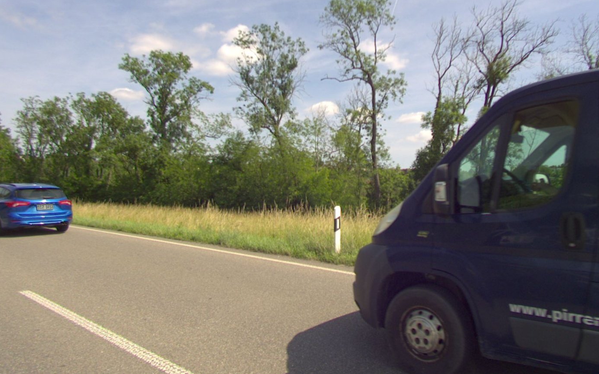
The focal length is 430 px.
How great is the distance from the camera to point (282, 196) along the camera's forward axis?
4809 cm

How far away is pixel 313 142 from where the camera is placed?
42.8 metres

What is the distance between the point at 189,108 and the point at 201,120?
7.42 ft

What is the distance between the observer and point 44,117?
215 feet

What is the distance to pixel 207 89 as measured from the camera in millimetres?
57126

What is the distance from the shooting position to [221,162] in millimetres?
48351

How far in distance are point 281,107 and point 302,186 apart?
8.26m

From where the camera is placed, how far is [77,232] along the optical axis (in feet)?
41.9

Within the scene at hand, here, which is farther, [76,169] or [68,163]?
[76,169]

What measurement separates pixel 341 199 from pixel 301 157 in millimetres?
6539

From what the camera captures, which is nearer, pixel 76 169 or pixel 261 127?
pixel 261 127

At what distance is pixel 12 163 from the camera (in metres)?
66.4

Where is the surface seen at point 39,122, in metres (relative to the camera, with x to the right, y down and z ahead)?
(-37.25, -9.02, 64.24)

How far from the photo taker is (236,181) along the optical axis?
44218 mm

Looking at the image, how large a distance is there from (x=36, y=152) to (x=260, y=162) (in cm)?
4628

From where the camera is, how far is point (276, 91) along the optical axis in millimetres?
46831

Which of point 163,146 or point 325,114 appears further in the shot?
point 163,146

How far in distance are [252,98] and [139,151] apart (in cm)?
1651

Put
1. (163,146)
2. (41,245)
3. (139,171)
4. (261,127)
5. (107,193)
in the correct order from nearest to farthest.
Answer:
(41,245) < (261,127) < (163,146) < (107,193) < (139,171)

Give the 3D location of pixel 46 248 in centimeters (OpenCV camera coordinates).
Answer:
(-588, 137, 1049)

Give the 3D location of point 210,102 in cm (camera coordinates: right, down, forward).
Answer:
(-1155, -1069, 5642)

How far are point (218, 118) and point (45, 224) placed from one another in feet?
161

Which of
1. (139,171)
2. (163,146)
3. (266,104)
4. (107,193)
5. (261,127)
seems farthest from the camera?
(139,171)
